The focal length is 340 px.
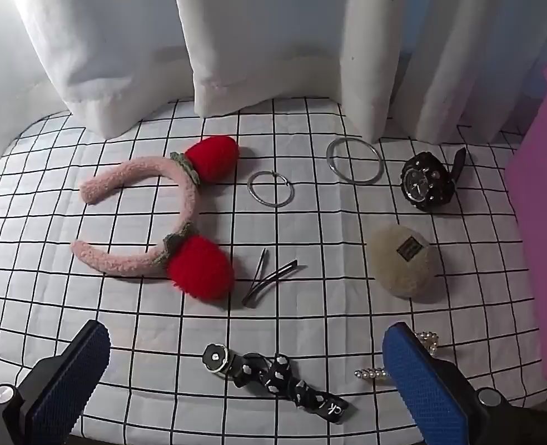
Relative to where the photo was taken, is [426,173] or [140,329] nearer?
[140,329]

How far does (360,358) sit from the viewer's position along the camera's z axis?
30.5 centimetres

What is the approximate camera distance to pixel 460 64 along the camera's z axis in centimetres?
31.4

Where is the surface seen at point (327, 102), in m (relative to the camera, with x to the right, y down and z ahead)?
(0.081, -0.175, 0.473)

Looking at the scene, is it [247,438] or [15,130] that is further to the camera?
[15,130]

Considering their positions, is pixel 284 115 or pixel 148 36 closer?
pixel 148 36

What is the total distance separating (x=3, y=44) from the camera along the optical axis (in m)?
0.322

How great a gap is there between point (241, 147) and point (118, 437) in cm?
36.2

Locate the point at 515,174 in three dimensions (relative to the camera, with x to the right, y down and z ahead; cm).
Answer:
(33.6, -6.6, 38.3)

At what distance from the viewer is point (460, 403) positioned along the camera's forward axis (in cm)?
6.6

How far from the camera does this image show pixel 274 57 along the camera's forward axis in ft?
1.317

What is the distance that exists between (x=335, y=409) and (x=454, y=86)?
37.1cm

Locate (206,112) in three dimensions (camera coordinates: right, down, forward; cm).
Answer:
(-9.0, -15.0, 44.2)

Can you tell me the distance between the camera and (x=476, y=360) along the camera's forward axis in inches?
11.80

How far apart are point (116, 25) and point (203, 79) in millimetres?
129

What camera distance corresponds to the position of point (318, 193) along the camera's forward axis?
0.393 meters

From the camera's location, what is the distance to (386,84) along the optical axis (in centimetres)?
35.4

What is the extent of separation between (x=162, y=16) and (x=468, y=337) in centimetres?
51.7

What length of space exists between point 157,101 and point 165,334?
1.072 feet

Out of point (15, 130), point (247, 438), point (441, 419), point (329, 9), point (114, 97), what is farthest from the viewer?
point (15, 130)

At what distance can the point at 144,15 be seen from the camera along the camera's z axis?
33.7cm

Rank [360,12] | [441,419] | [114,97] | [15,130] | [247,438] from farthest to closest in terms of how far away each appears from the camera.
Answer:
[15,130]
[114,97]
[360,12]
[247,438]
[441,419]

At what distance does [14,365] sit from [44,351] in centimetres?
4.9
